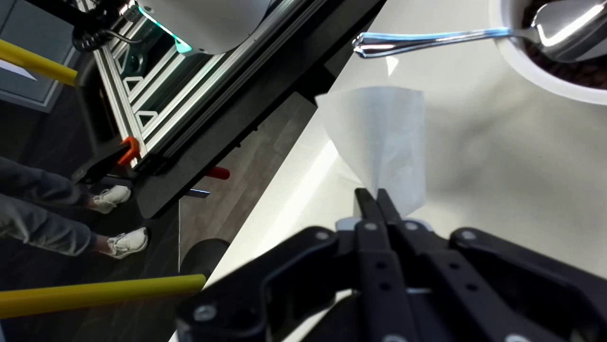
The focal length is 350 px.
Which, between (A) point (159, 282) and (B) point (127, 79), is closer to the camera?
(B) point (127, 79)

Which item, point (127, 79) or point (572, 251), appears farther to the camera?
point (127, 79)

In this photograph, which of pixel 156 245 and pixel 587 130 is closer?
pixel 587 130

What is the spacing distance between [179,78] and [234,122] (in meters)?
0.105

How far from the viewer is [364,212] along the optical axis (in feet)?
0.463

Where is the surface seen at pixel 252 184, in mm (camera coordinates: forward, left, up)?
(1524, 235, -52)

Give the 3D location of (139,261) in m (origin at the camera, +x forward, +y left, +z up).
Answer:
(1.800, 0.861, -0.461)

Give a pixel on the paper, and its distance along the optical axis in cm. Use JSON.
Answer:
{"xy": [400, 142], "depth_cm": 17.6}

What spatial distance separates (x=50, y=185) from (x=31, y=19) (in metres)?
1.506

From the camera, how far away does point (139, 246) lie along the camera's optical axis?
1778 millimetres

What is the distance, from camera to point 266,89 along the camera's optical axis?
0.459 meters

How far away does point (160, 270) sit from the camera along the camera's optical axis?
5.610 feet

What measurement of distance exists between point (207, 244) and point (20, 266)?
5.968 ft

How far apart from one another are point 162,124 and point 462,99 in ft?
1.272

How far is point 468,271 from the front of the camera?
0.311 feet

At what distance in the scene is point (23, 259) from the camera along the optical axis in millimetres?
2411

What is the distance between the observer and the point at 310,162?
13.74 inches

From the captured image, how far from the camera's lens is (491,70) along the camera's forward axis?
0.919 feet
